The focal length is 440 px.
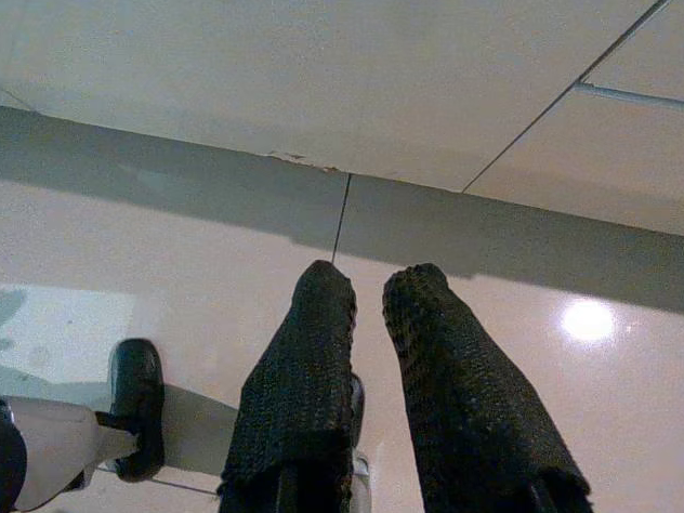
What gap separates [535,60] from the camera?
0.983ft

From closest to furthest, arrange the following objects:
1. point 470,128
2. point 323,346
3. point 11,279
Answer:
point 323,346, point 470,128, point 11,279

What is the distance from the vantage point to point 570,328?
663 mm

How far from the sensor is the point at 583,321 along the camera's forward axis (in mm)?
664

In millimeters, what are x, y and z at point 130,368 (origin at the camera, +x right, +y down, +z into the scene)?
(-302, 160, 618)

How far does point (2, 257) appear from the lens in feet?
2.19

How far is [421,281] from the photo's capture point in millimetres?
90

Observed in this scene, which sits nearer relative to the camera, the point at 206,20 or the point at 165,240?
the point at 206,20

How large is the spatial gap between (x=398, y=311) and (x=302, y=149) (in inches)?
19.54

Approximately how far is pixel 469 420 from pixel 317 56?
1.129 feet

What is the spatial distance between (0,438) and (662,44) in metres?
0.54

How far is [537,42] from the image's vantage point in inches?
11.10

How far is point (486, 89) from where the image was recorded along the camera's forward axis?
34.7 cm

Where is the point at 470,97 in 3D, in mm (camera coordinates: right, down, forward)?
(108, -134, 363)

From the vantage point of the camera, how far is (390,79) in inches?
14.12

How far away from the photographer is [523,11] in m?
0.26

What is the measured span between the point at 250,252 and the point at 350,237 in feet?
0.51

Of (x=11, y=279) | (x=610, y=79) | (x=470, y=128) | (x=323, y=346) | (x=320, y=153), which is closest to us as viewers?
(x=323, y=346)

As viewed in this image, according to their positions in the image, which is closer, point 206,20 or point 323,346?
point 323,346

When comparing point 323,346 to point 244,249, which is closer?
point 323,346

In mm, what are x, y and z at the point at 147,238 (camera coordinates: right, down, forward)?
(-301, -28, 669)

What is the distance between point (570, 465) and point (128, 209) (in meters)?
0.72

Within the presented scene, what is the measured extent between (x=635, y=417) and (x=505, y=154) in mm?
472
